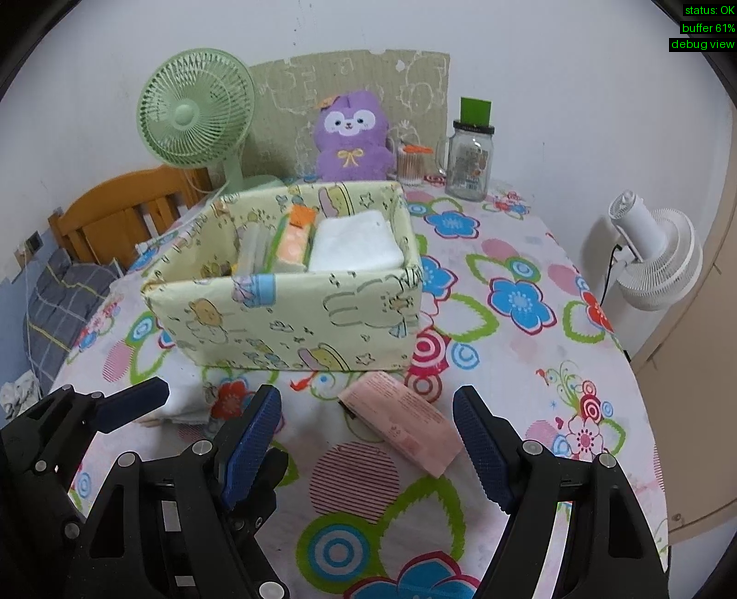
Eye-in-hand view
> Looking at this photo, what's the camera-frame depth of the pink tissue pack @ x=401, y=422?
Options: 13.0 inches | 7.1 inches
7.1 inches
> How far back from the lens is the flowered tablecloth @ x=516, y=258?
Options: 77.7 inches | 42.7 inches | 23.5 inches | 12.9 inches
12.9 inches
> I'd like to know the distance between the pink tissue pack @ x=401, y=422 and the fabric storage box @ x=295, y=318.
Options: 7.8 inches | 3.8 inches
3.8 inches
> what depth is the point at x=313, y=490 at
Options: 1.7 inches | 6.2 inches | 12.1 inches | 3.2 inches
6.2 inches
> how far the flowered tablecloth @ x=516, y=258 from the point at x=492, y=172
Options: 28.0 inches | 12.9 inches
12.9 inches
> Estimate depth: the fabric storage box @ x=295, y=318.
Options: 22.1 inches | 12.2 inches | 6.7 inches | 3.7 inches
6.7 inches
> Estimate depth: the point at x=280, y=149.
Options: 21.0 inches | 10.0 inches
21.0 inches
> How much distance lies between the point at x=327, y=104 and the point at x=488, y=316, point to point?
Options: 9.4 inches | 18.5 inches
18.5 inches
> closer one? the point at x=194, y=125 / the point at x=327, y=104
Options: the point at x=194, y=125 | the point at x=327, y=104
the point at x=194, y=125
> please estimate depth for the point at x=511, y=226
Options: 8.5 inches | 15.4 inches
15.4 inches
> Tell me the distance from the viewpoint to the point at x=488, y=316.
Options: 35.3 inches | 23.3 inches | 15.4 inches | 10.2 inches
10.2 inches
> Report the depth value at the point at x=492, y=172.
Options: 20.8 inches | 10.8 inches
20.8 inches
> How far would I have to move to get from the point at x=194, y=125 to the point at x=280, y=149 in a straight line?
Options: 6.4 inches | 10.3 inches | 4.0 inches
10.3 inches
